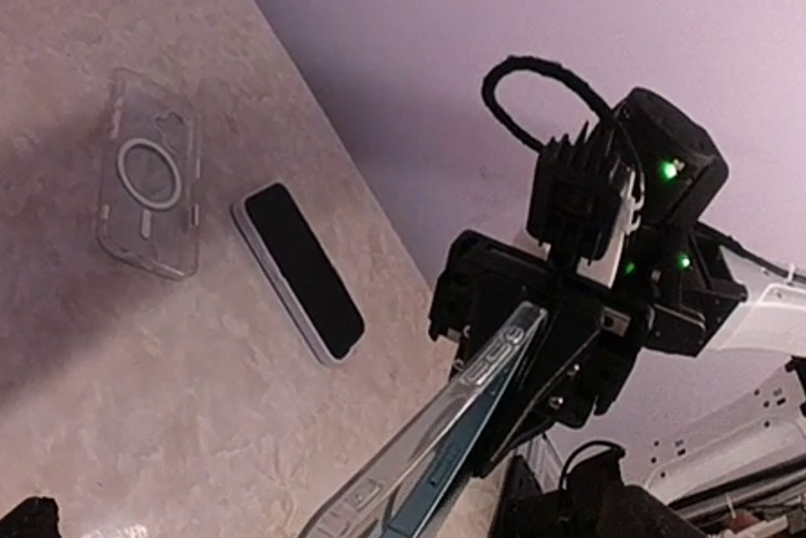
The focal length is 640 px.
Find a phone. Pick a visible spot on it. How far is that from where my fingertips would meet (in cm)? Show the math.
Where the fingertips would meet: pixel (331, 535), depth ≈ 9.4 cm
Phone: pixel (272, 224), depth ≈ 50.1 cm
Ahead = object depth - fingertip depth = 50.1 - 9.4 = 40.7 cm
Right of the fingertips ≈ -4.2 cm
Down from the fingertips ≈ -4.8 cm
Distance = √(ahead² + right² + down²) = √(40.7² + (-4.2)² + (-4.8)²) = 41.2 cm
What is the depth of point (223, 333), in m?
0.42
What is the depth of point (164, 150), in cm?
45.3
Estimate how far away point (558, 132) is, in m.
0.69
